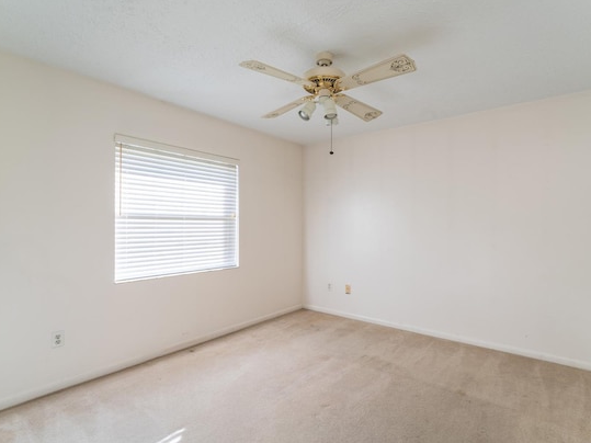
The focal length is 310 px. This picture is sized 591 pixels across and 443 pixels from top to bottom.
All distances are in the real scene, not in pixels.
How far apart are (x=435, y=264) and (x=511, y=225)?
0.87 meters

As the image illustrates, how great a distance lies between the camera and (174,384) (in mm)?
2554

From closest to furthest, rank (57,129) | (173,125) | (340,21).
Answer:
(340,21) < (57,129) < (173,125)

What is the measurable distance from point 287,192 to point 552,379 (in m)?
3.52

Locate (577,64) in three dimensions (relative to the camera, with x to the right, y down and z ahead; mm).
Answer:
(2095, -1167, 2227)

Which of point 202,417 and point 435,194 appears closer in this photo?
point 202,417

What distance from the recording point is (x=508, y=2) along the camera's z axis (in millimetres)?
1630

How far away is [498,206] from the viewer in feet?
10.3

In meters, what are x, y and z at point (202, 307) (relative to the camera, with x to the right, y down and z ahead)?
(-1.01, 0.94, 3.48)

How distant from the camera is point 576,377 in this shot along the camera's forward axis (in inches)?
98.9

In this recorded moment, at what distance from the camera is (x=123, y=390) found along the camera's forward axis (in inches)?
97.1

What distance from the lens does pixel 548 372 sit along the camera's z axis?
103 inches

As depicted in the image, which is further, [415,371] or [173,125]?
[173,125]

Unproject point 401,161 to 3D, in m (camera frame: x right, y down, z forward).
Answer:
(1.32, -0.74, 3.81)

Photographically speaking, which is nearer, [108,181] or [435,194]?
[108,181]

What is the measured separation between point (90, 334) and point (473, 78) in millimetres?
3775

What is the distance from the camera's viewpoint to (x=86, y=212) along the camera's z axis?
2655 mm

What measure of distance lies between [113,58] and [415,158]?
3102 millimetres

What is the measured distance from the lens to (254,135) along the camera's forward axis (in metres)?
4.08

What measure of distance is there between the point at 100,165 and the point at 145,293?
1.21 metres

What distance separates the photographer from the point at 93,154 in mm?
2696

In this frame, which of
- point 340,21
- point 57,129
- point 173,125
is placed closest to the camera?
point 340,21

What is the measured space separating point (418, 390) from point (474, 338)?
131 centimetres
